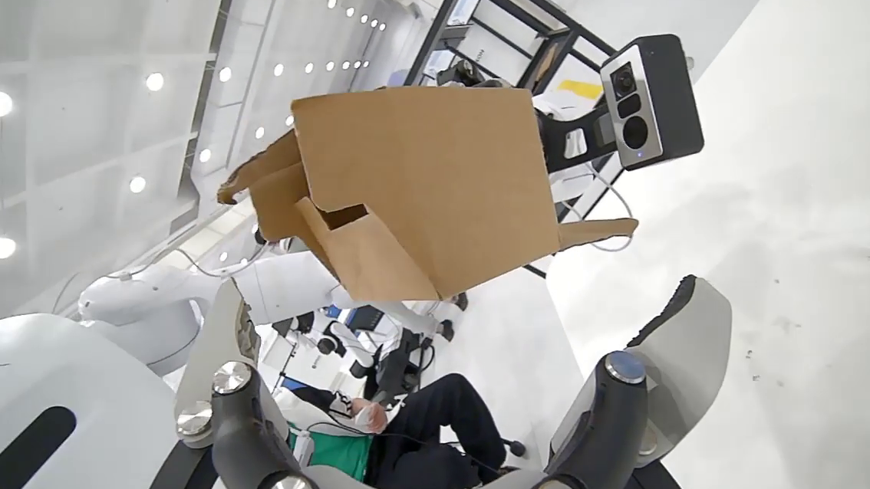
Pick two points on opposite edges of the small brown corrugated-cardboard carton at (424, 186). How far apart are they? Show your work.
Real size ≈ 7.8 cm
Opposite edges: (415, 87), (436, 298)
Size in pixels = √((436 − 415)² + (298 − 87)²) = 212 px
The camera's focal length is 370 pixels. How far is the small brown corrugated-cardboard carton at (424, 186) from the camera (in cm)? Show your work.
Depth = focal length × real size / size in pixels = 370 × 7.8 / 212 = 13.6 cm
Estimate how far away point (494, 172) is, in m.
0.155
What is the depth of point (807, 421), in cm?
23.5
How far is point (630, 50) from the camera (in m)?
0.188
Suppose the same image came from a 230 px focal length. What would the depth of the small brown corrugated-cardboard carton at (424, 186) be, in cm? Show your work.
Depth = focal length × real size / size in pixels = 230 × 7.8 / 212 = 8.5 cm
